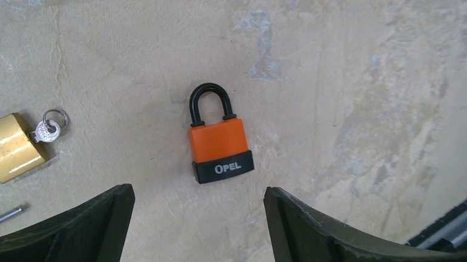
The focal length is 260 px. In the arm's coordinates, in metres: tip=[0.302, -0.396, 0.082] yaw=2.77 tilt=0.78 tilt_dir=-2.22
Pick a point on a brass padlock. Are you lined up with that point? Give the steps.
Brass padlock: pixel (2, 141)
Where the gripper would land, going straight down: (180, 170)
Gap right in the image ~ -0.114 m
Gap up in the image ~ 0.026 m
Image right, in the arm's axes = (cos(yaw), sin(yaw)) = (cos(2.77), sin(2.77)) = (-0.932, 0.363)
Image up, in the arm's axes = (-sin(yaw), cos(yaw)) = (-0.363, -0.932)
Move = gap right * image right + gap up * image up = -0.114 * (-0.932, 0.363) + 0.026 * (-0.363, -0.932) = (0.097, -0.066) m
New position = tip + move = (0.302, -0.396) + (0.097, -0.066) = (0.399, -0.462) m
Length of the move = sqrt(0.097**2 + (-0.066)**2) = 0.117 m
Lined up (within 0.02 m)? 0.117 >= 0.02, so no
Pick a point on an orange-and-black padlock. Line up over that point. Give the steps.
Orange-and-black padlock: pixel (222, 153)
Where the gripper would land, going straight down: (180, 170)
Gap right in the image ~ 0.028 m
Gap up in the image ~ 0.016 m
Image right, in the arm's axes = (cos(yaw), sin(yaw)) = (cos(2.77), sin(2.77)) = (-0.932, 0.363)
Image up, in the arm's axes = (-sin(yaw), cos(yaw)) = (-0.363, -0.932)
Move = gap right * image right + gap up * image up = 0.028 * (-0.932, 0.363) + 0.016 * (-0.363, -0.932) = (-0.032, -0.005) m
New position = tip + move = (0.302, -0.396) + (-0.032, -0.005) = (0.270, -0.401) m
Length of the move = sqrt((-0.032)**2 + (-0.005)**2) = 0.032 m
Already lined up (within 0.02 m)? 0.032 >= 0.02, so no
